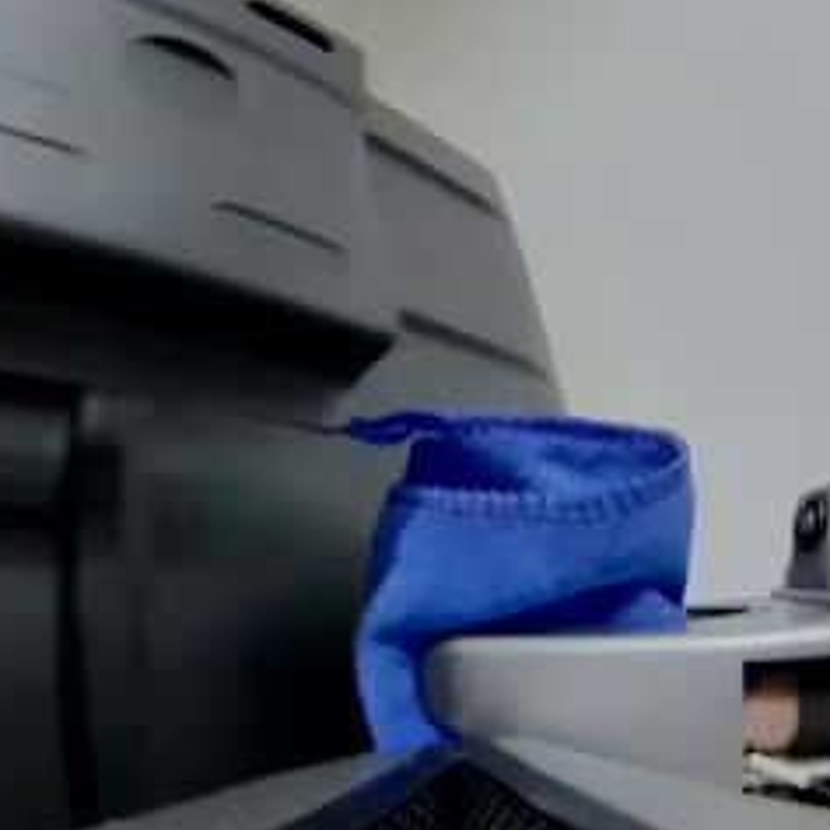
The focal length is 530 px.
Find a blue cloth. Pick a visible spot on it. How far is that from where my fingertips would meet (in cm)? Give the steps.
Where the fingertips would meet: pixel (454, 737), depth ~ 11.0 cm
Blue cloth: pixel (520, 523), depth ~ 11.8 cm
Ahead = object depth - fingertip depth = 11.8 - 11.0 = 0.8 cm
Right of the fingertips ~ 1.5 cm
Down from the fingertips ~ -4.7 cm
Distance = sqrt(ahead**2 + right**2 + down**2) = sqrt(0.8**2 + 1.5**2 + (-4.7)**2) = 5.0 cm
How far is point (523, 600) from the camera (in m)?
0.12
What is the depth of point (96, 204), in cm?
7.2
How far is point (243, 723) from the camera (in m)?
0.14
